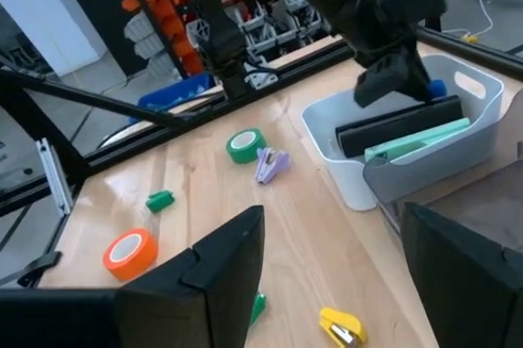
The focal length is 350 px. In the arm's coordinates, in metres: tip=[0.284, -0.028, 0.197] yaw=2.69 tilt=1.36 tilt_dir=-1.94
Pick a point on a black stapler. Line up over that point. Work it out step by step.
Black stapler: at (398, 126)
Spot straight below the gripper: below the picture
Gap right in the picture ≈ 0.058 m
Gap up in the picture ≈ 0.276 m
Picture right, in the arm's axes = (cos(yaw), sin(yaw)) = (cos(2.69), sin(2.69)) = (-0.900, 0.436)
Picture up, in the arm's axes = (-sin(yaw), cos(yaw)) = (-0.436, -0.900)
Move = gap right · picture right + gap up · picture up = 0.058 · (-0.900, 0.436) + 0.276 · (-0.436, -0.900) = (-0.173, -0.223) m
New position = tip + move = (0.284, -0.028) + (-0.173, -0.223) = (0.111, -0.251) m
Length of the move = √((-0.173)² + (-0.223)²) = 0.282 m
Lined up already (within 0.02 m)? 0.282 ≥ 0.02, so no
